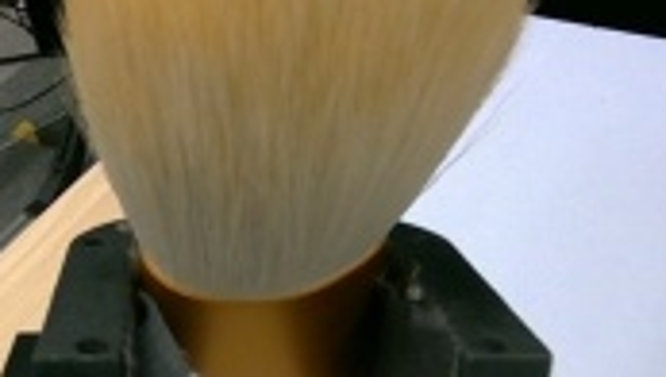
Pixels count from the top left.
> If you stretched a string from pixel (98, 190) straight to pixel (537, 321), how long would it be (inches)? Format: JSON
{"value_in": 9.7}
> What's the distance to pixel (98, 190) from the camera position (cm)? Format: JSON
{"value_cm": 46.7}
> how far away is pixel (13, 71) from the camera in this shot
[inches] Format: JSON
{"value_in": 66.9}
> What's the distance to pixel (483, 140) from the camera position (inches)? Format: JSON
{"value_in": 18.0}
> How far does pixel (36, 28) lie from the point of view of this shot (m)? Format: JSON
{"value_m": 1.549}
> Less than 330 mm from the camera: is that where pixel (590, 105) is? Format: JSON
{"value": false}
